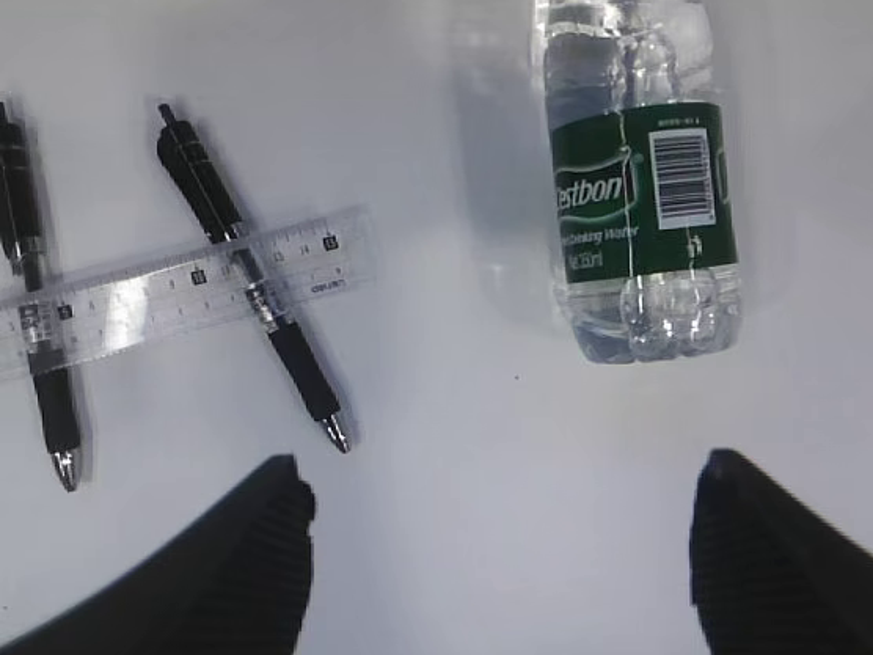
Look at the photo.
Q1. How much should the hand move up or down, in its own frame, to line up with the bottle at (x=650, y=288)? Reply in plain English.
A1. It's 2.2 cm down.

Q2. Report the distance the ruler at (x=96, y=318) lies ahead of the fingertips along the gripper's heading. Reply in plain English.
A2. 16.5 cm forward.

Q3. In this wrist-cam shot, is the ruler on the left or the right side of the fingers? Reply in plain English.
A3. Left, I think.

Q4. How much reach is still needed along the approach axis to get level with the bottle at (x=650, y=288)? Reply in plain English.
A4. Looks like 12.8 cm.

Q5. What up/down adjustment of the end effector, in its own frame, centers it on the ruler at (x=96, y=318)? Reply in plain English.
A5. It's 4.8 cm down.

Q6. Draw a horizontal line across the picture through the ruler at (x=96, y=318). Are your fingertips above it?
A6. No.

